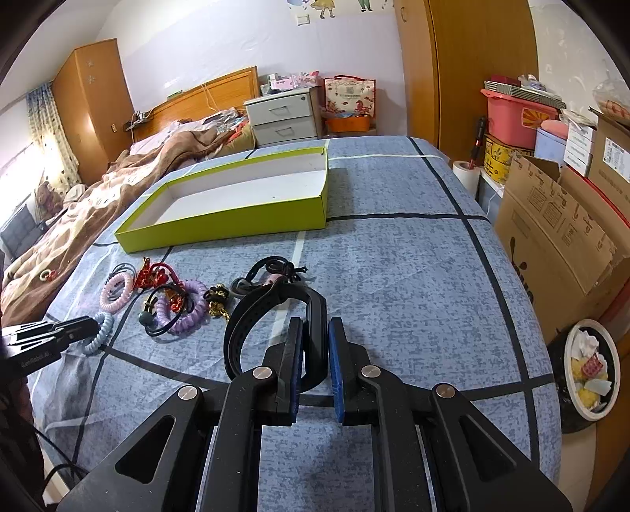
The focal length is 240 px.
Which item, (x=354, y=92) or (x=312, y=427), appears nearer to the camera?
(x=312, y=427)

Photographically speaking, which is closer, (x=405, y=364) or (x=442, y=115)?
(x=405, y=364)

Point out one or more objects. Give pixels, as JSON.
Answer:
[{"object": "black band", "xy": [252, 315]}, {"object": "bin", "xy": [590, 366]}]

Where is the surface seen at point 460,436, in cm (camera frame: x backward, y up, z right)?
(-4.2, -4.4, 3.8)

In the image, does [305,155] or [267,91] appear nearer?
[305,155]

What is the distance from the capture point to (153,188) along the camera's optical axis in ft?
1.450

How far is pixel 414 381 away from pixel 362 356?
0.051 m

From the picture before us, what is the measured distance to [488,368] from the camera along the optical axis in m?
0.101

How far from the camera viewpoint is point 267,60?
1292mm

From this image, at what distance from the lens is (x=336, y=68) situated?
1.291 metres

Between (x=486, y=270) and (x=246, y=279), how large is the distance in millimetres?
185

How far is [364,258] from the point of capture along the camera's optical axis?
0.182 m

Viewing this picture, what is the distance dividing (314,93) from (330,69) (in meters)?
0.372

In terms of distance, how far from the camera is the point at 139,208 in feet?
0.940

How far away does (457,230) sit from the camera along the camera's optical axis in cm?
18.8

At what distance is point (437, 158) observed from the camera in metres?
0.308

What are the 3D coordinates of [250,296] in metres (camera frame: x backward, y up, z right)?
(-0.132, -0.018, -0.035)

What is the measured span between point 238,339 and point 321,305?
47 millimetres
